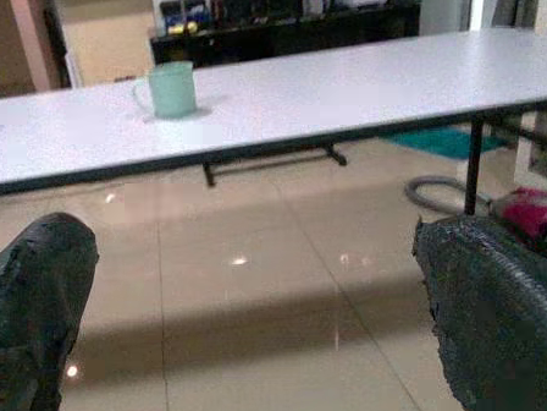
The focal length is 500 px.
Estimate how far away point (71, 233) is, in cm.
9.2
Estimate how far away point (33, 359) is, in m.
0.068
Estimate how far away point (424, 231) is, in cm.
9.6
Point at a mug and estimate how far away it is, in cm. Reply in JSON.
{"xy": [171, 86], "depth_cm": 81.1}
